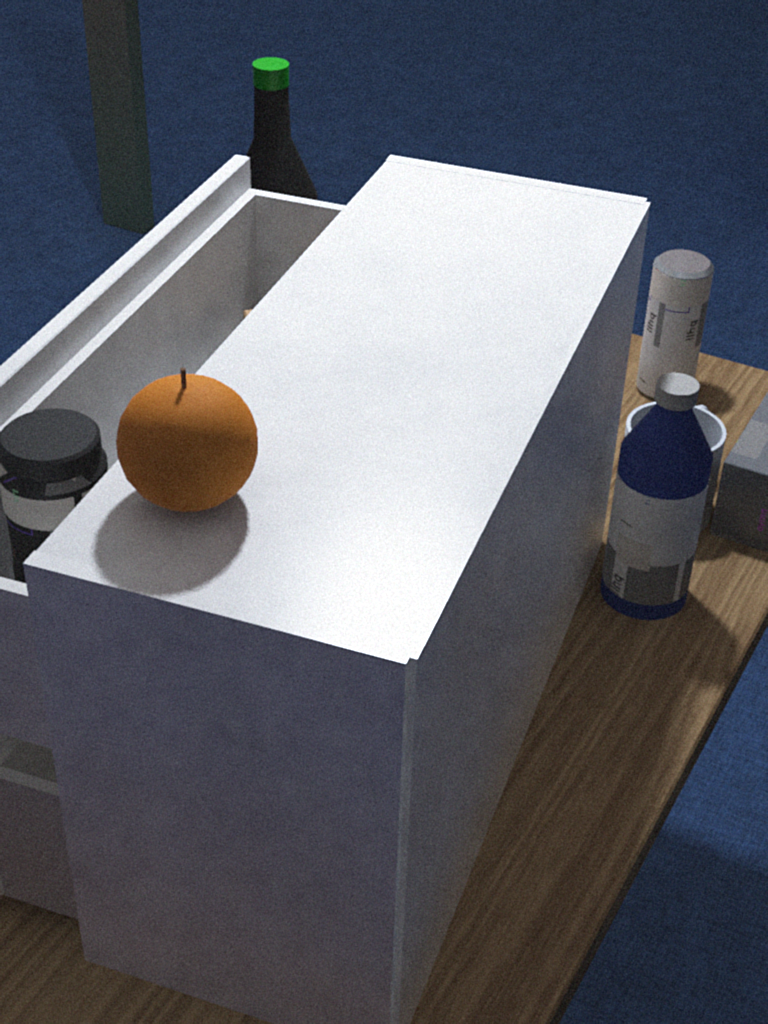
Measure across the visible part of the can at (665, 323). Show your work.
Physical size: about 5.2 cm
Edge pixels: (645, 320), (702, 330)
Size in the image = sqrt((702 - 645)^2 + (330 - 320)^2) = 58 px
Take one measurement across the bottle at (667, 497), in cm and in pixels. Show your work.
Physical size: about 6.5 cm
Edge pixels: (614, 488), (704, 504)
Size in the image = sqrt((704 - 614)^2 + (504 - 488)^2) = 91 px
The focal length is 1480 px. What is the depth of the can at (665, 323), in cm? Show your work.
Distance from the camera = focal length * physical size / size in the image = 1480 * 5.2 / 58 = 132.7 cm
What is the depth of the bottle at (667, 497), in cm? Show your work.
Distance from the camera = focal length * physical size / size in the image = 1480 * 6.5 / 91 = 105.7 cm
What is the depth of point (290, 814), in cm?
73.0
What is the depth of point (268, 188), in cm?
125.4
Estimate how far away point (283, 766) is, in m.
0.712
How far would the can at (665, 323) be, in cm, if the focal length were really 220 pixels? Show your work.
Distance from the camera = focal length * physical size / size in the image = 220 * 5.2 / 58 = 19.7 cm
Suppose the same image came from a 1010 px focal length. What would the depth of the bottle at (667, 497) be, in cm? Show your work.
Distance from the camera = focal length * physical size / size in the image = 1010 * 6.5 / 91 = 72.1 cm
